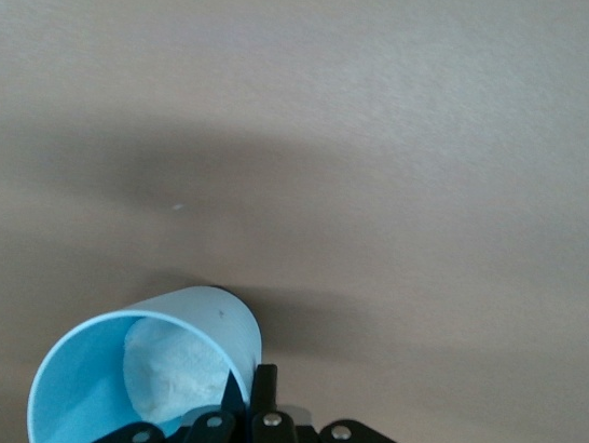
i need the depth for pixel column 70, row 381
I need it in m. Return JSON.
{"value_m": 0.157}
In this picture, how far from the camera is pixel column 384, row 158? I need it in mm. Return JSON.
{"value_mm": 201}
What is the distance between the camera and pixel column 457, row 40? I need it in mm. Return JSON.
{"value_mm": 188}
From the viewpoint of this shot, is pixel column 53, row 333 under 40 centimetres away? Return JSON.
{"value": true}
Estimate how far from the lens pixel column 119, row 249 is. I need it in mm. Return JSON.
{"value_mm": 216}
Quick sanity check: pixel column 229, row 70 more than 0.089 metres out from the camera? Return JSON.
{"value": true}
